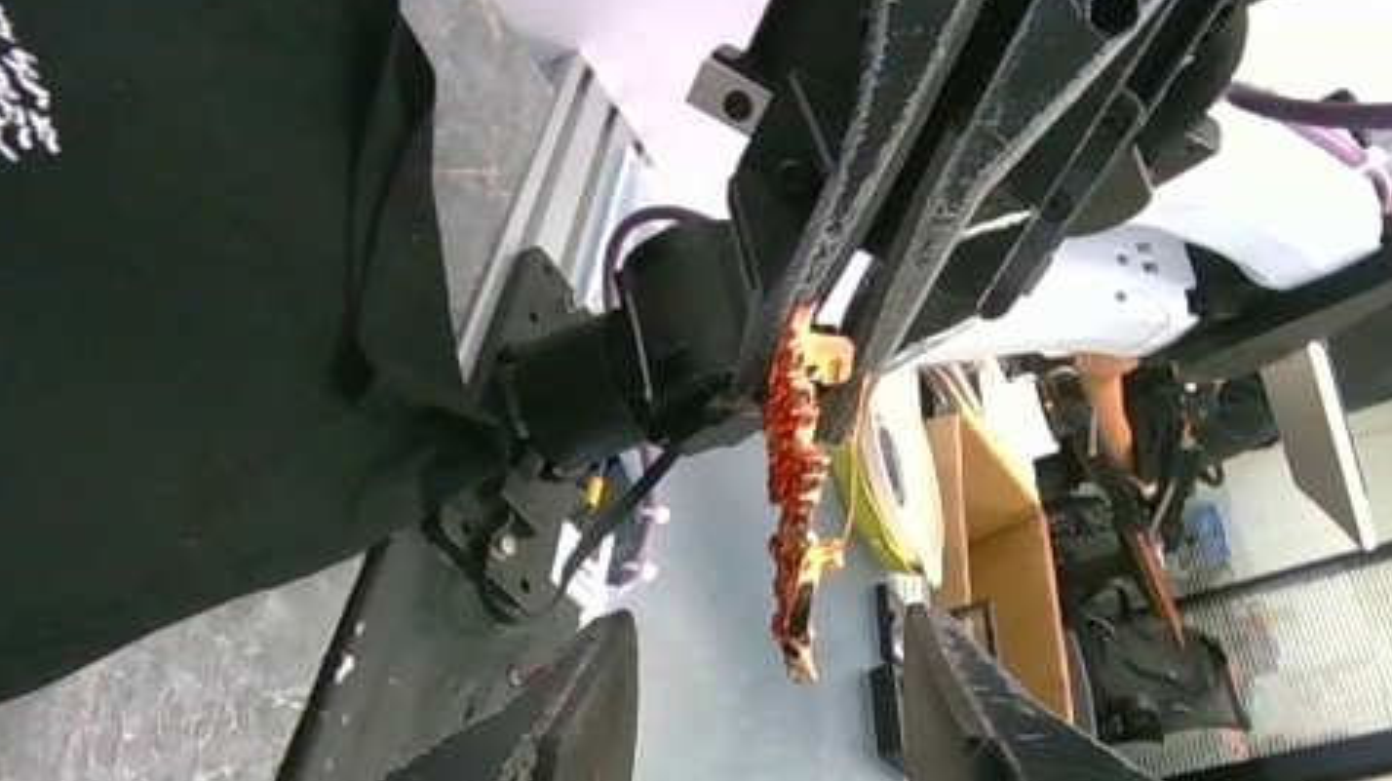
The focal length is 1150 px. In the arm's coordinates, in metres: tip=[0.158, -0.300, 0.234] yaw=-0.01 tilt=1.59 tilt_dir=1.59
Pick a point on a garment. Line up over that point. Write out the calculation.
Garment: pixel (141, 387)
Spot straight below the gripper: (767, 626)
Offset right in the picture ≈ 0.005 m, ignoring height (the point only appears left of the landing spot because of the viewpoint)
Offset up in the picture ≈ 0.168 m
Picture right, in the arm's axes = (cos(yaw), sin(yaw)) = (cos(-0.01), sin(-0.01)) = (1.000, -0.010)
Picture up, in the arm's axes = (-sin(yaw), cos(yaw)) = (0.010, 1.000)
Move = offset right × picture right + offset up × picture up = 0.005 × (1.000, -0.010) + 0.168 × (0.010, 1.000) = (0.007, 0.168) m
New position = tip + move = (0.158, -0.300) + (0.007, 0.168) = (0.165, -0.132) m
Length of the move = √(0.007² + 0.168²) = 0.168 m
Lined up before the move (within 0.02 m)? 0.168 ≥ 0.02, so no
